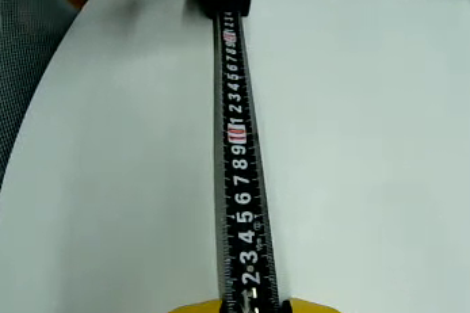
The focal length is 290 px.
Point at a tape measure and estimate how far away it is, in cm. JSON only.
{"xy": [249, 290], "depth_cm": 11.1}
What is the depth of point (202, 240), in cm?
14.4
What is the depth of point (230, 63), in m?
0.199
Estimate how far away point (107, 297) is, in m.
0.126
